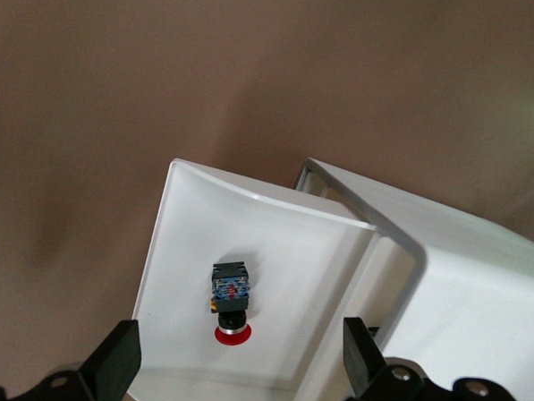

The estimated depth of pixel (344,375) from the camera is 305 mm.
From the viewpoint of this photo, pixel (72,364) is 542 mm away.
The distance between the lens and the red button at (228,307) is 337 mm.
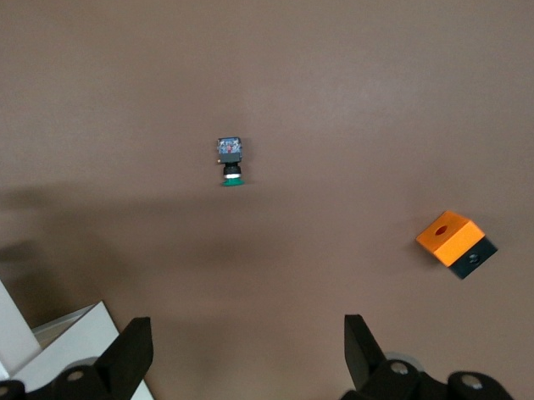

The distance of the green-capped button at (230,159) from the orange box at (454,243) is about 368 mm.
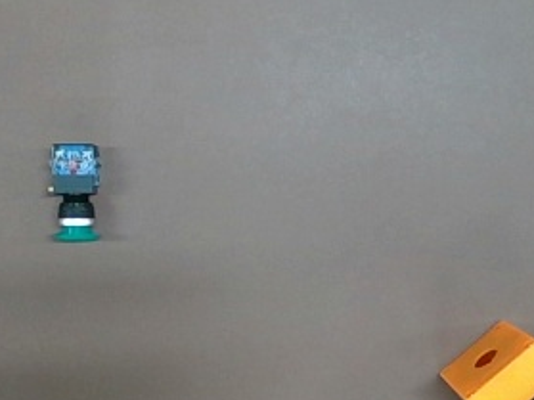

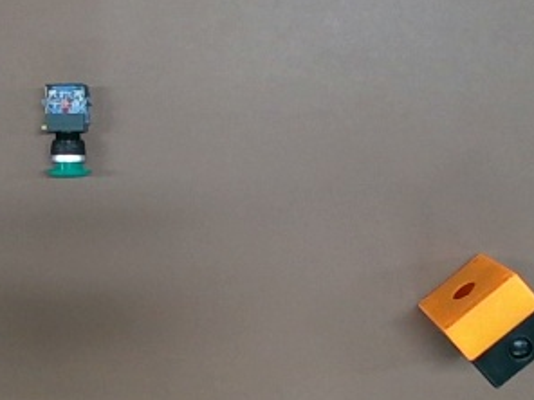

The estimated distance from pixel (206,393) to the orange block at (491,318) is 257 mm.
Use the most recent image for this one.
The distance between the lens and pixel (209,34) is 596 mm.
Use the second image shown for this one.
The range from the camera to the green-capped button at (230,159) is 537 mm.
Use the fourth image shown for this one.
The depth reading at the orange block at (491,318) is 572 mm.
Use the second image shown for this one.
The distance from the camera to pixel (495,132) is 526 mm.
